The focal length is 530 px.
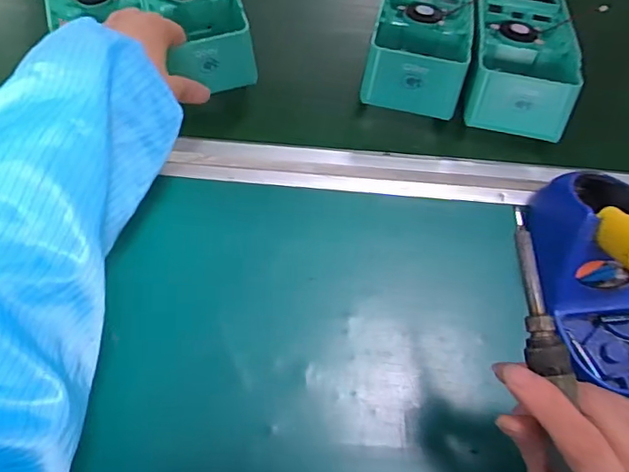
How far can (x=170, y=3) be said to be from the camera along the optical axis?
1.536ft

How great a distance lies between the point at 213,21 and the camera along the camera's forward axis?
48.3 centimetres

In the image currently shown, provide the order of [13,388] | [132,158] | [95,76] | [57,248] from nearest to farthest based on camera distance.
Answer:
1. [13,388]
2. [57,248]
3. [95,76]
4. [132,158]

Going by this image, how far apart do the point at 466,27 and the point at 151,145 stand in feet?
0.96

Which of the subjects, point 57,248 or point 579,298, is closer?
point 57,248

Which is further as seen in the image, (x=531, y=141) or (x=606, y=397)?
(x=531, y=141)

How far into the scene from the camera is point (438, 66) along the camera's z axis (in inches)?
16.38

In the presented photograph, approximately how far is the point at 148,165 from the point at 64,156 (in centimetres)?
7.9

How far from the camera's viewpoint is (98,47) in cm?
30.6

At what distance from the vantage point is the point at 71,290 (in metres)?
0.28

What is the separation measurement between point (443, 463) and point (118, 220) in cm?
28.1

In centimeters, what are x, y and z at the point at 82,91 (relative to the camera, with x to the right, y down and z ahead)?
(-13.3, -8.3, 29.3)

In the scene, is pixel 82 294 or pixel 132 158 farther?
pixel 132 158

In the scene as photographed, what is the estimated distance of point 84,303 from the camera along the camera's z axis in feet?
0.94

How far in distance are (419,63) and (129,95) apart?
224 millimetres

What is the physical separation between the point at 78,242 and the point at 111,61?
0.372 feet

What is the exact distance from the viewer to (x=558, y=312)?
37.7cm

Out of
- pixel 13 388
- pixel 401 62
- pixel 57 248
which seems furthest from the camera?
pixel 401 62

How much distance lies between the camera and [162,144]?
14.00 inches

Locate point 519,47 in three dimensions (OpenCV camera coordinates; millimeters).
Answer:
(182, -169, 479)

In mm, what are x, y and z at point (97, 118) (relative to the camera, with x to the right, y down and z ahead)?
(-125, -68, 294)

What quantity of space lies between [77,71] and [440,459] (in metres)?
0.35

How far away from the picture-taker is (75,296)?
0.918ft
